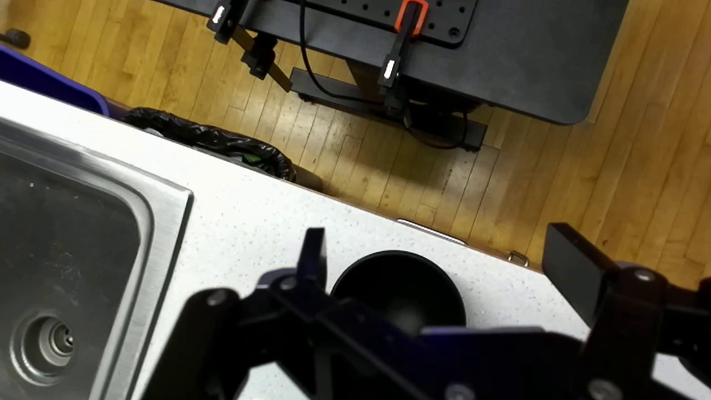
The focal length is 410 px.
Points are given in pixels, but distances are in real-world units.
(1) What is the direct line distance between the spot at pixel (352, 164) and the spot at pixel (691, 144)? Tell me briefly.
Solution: Somewhere around 3.3 feet.
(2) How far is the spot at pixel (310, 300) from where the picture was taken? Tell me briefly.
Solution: 0.3 feet.
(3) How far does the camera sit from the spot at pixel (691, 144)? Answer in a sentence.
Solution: It's roughly 3.9 feet from the lens.
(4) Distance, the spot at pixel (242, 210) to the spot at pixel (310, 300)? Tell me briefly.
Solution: Just about 1.2 feet.
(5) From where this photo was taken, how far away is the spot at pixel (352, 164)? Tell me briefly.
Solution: About 4.4 feet.
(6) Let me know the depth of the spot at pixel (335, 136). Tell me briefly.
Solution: Roughly 4.4 feet.
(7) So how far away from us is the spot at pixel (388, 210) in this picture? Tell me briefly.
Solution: About 4.4 feet.
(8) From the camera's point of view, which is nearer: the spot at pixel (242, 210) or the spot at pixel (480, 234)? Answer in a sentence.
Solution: The spot at pixel (242, 210) is closer to the camera.
